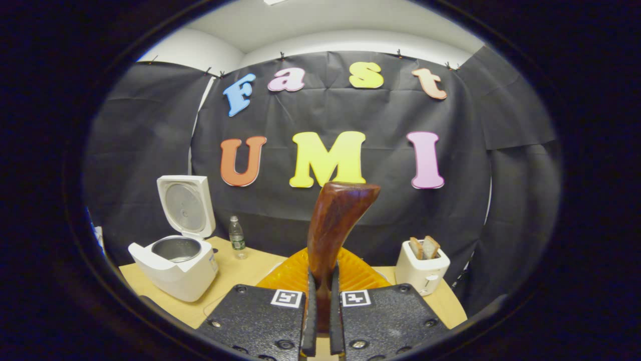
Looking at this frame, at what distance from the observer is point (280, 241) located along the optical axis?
29.99 inches

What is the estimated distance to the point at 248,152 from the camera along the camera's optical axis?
0.789 metres

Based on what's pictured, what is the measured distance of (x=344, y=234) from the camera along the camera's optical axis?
84mm

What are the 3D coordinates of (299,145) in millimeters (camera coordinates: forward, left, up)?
(774, 110, 214)

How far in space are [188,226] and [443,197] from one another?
1.084m

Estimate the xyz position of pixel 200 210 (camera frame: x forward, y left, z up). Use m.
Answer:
(0.380, 0.368, -0.093)

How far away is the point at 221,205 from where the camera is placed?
0.780 meters

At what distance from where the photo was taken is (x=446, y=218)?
60.8cm

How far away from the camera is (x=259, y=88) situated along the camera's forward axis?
2.578ft

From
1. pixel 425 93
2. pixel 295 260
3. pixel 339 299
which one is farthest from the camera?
pixel 425 93

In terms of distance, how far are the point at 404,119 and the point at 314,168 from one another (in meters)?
0.537

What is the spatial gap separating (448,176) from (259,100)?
114.4 centimetres

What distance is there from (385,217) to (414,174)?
265mm

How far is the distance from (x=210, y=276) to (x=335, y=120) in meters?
0.915

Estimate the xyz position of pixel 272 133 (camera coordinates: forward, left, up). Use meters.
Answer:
(0.785, 0.260, 0.303)

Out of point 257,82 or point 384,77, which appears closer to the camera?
point 384,77

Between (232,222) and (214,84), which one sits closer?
(232,222)

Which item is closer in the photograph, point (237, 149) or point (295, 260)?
point (295, 260)

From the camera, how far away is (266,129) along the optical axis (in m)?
0.785

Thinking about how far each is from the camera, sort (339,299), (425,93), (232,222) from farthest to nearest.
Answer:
(425,93) → (232,222) → (339,299)

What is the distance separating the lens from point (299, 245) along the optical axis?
751mm

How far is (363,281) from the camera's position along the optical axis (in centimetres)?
8.0

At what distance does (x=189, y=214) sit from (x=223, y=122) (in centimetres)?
70.6
